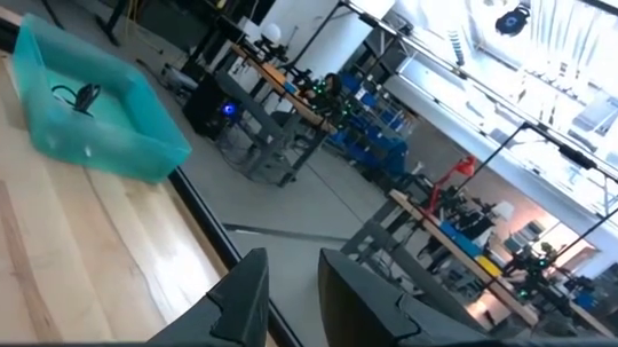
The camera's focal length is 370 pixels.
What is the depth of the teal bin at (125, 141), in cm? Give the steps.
Actual size ≈ 24.3 cm
Opposite edges: (14, 72), (186, 158)
Size in pixels = √((186 - 14)² + (158 - 72)²) = 192 px
Distance = focal length × actual size / size in pixels = 370 × 24.3 / 192 = 46.8 cm
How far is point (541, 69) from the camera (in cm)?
389.2
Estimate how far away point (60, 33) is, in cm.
54.3
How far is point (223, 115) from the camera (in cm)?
352.9
